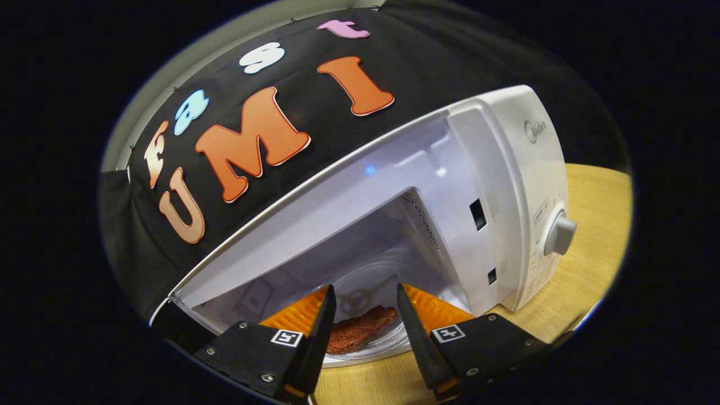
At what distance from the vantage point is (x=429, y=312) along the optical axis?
84mm

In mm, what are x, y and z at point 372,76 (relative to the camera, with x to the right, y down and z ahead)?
(35, -501, 454)

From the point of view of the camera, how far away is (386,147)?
0.261ft

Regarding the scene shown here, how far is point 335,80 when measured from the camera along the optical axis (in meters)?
0.445

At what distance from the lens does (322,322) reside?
0.085 meters

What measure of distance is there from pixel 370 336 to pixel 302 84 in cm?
72.5

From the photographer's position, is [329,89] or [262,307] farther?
[329,89]

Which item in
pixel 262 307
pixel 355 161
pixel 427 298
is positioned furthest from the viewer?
pixel 262 307

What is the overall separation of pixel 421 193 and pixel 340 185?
0.134 ft

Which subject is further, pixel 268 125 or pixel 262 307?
pixel 268 125

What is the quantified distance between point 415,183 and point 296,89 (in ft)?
1.947

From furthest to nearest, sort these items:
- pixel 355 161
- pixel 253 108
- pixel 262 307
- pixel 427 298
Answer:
pixel 253 108 → pixel 262 307 → pixel 427 298 → pixel 355 161

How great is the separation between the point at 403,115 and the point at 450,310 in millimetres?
586

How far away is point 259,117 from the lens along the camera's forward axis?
0.440 m

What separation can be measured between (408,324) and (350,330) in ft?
0.515

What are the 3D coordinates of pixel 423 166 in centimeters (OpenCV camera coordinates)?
(3.0, -2.3, 8.3)

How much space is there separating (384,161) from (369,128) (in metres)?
0.484

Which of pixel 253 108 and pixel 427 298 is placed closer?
pixel 427 298

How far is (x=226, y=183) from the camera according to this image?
473 mm

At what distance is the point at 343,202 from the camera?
8.6 cm

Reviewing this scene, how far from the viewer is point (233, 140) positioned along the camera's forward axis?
0.443 meters

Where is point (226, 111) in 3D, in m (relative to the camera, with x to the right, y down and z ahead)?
(-0.479, -0.384, 0.408)

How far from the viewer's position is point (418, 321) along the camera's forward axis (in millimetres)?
77
